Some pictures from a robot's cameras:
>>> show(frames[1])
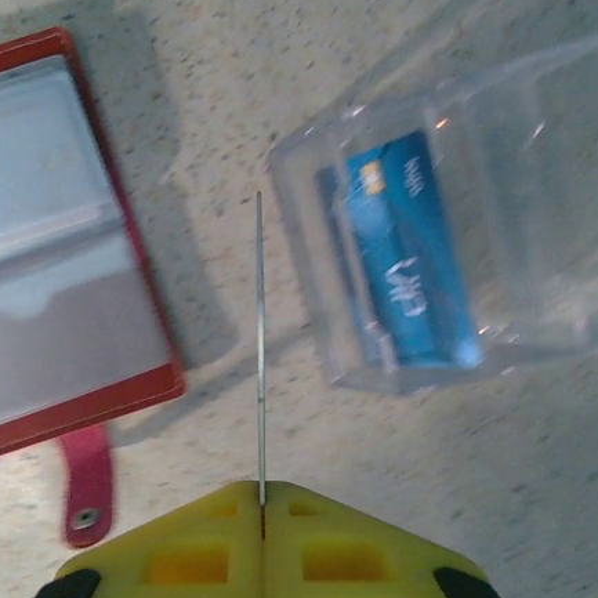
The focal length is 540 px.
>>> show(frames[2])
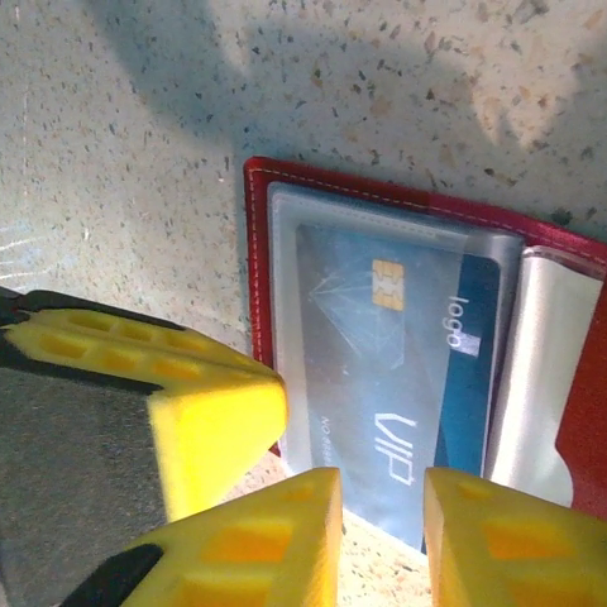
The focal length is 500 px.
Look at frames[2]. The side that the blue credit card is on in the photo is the right.
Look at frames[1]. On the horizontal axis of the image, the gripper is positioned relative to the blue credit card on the left.
